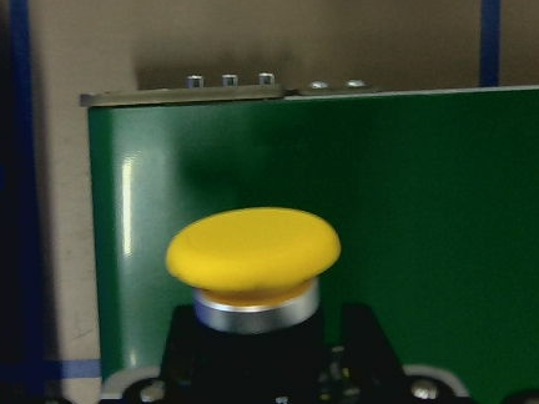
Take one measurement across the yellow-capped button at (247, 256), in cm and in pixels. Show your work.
Real size: about 4.5 cm
Edges: (168, 265), (340, 246)
Size in pixels = sqrt((340 - 168)^2 + (265 - 246)^2) = 173 px
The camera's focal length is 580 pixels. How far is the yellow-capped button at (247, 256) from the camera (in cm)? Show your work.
Depth = focal length * real size / size in pixels = 580 * 4.5 / 173 = 15.1 cm
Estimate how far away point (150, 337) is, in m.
0.25
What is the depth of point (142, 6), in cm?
30.1
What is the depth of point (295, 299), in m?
0.14
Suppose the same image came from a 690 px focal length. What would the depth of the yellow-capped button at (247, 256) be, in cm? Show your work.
Depth = focal length * real size / size in pixels = 690 * 4.5 / 173 = 17.9 cm
